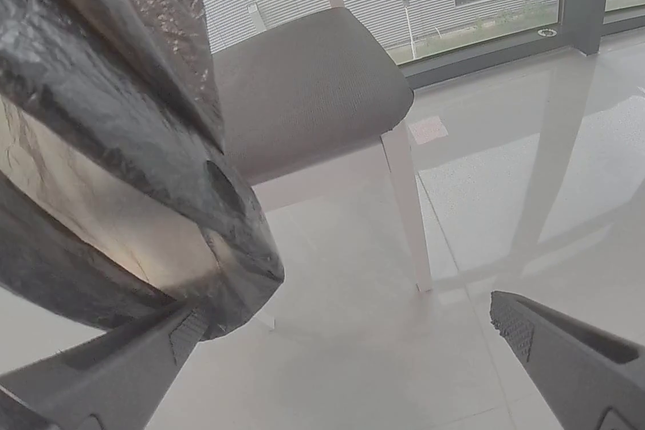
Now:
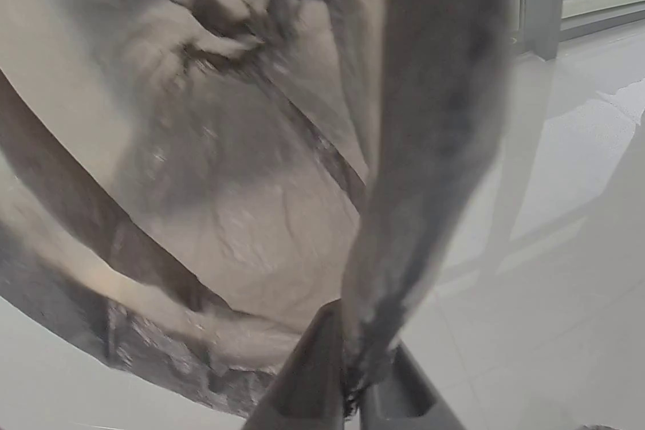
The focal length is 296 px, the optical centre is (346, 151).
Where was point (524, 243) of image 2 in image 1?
[559, 248]
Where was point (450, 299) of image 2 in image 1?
[476, 305]
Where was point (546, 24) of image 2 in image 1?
[586, 18]
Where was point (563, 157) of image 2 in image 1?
[601, 157]
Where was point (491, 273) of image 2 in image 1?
[521, 279]
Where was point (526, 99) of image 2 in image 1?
[562, 92]
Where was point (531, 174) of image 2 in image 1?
[568, 173]
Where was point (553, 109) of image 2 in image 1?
[590, 105]
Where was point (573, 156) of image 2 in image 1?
[611, 156]
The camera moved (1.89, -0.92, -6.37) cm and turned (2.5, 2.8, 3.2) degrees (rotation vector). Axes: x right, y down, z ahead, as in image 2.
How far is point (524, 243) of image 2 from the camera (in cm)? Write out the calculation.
Same point in image 1: (559, 248)
Lens distortion: too large to triangulate
Depth ≈ 57.4 cm
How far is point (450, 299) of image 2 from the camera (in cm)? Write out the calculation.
Same point in image 1: (476, 305)
Lens distortion: too large to triangulate
Depth ≈ 54.1 cm
